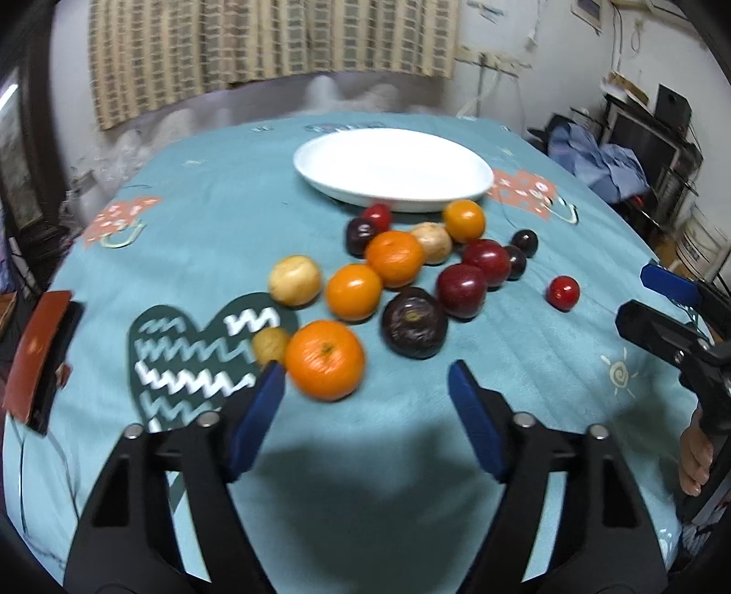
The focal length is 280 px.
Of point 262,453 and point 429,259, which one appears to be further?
point 429,259

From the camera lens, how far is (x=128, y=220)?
0.276m

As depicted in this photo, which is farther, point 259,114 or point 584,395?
point 259,114

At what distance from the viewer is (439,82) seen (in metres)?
0.908

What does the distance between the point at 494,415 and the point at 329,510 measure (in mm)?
101

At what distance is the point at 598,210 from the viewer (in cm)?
33.1

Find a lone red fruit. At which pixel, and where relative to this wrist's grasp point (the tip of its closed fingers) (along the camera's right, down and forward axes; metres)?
(563, 293), offset (0.170, -0.032, 0.067)

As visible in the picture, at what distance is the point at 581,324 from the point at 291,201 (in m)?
0.325

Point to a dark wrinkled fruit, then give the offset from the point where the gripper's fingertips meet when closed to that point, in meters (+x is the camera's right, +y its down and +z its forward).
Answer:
(414, 322), offset (0.031, -0.014, 0.045)

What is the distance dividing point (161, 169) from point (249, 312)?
17.22 inches

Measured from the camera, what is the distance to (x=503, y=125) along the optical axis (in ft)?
1.930

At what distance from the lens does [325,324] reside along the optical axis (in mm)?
155

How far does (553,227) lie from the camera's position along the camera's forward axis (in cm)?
29.0

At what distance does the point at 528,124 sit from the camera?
1.060 m

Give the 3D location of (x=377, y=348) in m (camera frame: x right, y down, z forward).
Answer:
(0.008, 0.038, 0.182)

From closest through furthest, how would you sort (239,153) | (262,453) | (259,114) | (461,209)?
(262,453) < (461,209) < (239,153) < (259,114)

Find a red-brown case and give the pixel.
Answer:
(37, 361)

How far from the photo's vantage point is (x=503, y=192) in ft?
1.115

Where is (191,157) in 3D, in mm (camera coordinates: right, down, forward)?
(-333, -254, 419)

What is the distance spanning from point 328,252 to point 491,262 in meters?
0.137

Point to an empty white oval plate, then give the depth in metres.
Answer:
(393, 169), 0.363 metres
